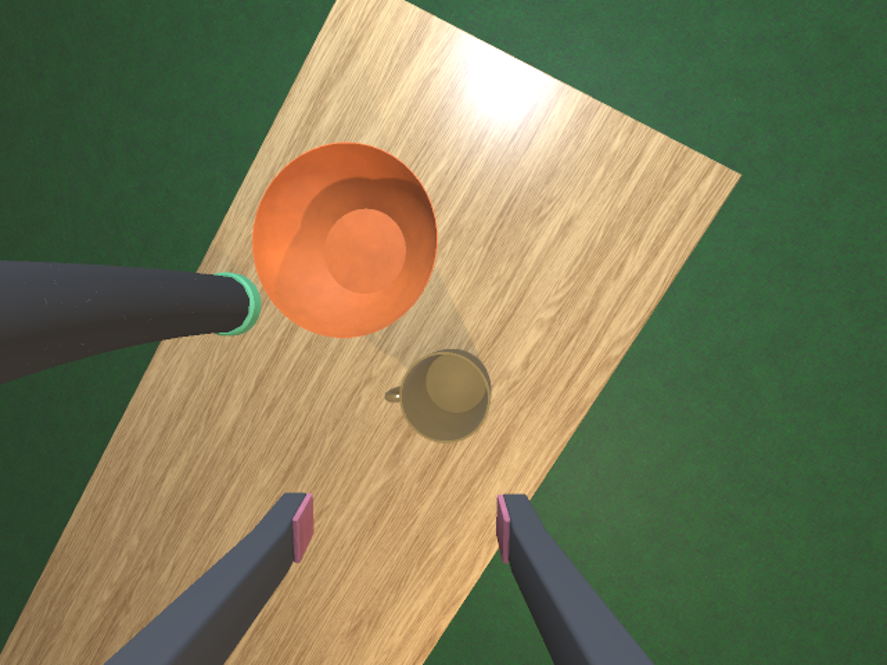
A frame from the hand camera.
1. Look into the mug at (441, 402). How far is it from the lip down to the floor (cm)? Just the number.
10.8
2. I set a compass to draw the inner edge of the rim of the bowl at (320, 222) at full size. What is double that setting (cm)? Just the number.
22.6
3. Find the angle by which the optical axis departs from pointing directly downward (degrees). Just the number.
9
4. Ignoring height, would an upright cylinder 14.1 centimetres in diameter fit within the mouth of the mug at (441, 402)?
no
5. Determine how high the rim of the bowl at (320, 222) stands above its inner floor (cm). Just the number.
8.1
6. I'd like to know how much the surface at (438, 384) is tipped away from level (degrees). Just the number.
0
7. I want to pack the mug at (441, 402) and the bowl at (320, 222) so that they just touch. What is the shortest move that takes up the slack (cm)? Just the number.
5.3
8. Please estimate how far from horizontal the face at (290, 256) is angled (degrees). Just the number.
52
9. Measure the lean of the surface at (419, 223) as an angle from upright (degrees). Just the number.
40
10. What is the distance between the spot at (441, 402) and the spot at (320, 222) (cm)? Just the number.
29.3
